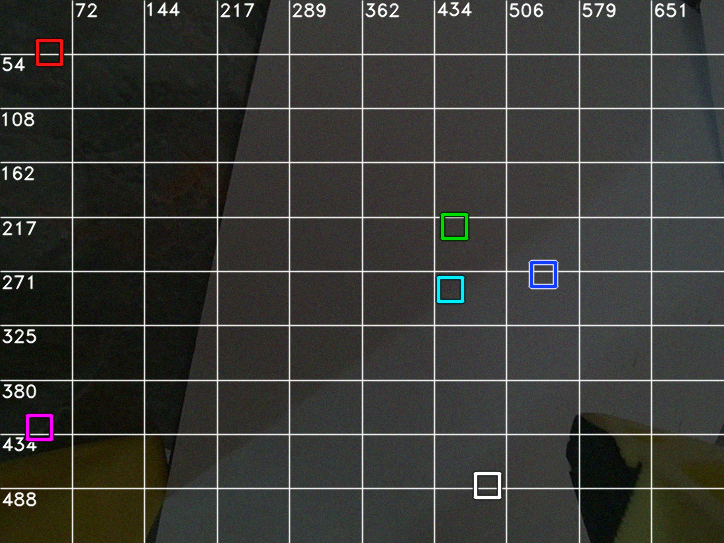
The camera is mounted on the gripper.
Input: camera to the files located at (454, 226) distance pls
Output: Roughly 10.7 cm
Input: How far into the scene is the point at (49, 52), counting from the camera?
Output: Roughly 7.0 cm
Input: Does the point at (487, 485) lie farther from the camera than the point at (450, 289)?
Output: Yes
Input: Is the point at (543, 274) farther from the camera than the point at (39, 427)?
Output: Yes
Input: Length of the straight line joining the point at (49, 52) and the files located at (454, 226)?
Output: Roughly 8.5 cm
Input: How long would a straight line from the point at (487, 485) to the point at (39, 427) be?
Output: Roughly 11.9 cm
